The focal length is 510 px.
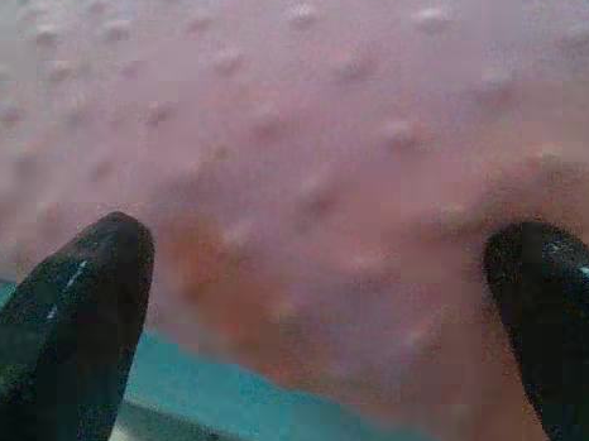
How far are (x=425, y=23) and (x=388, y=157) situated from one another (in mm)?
30

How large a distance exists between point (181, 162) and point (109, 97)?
32 millimetres

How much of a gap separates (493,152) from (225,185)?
0.055 meters

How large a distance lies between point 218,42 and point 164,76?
1.6 centimetres

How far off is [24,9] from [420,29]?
0.132 metres

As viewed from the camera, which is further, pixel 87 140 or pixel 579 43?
pixel 87 140

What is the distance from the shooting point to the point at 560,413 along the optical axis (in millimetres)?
79

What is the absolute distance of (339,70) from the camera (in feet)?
0.363

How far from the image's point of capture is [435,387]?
0.105m

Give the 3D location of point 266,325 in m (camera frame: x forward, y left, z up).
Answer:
(0.115, 0.006, -0.024)

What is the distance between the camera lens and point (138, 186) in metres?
0.119

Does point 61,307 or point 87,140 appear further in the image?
point 87,140

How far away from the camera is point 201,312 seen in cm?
12.0

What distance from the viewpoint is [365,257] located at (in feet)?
0.338

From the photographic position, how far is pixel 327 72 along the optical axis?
11.1 centimetres

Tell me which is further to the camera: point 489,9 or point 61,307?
point 489,9

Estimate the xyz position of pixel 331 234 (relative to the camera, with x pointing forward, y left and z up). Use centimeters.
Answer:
(10.6, -0.8, -0.3)

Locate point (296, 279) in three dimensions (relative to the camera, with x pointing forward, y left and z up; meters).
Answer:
(0.108, -0.001, -0.013)

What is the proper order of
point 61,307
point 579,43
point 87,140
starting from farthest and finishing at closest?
point 87,140 > point 579,43 > point 61,307

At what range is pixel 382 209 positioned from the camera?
103 millimetres

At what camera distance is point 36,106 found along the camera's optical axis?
141mm

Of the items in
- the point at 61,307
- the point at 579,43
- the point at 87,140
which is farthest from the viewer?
the point at 87,140

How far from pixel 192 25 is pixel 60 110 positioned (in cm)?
4.3
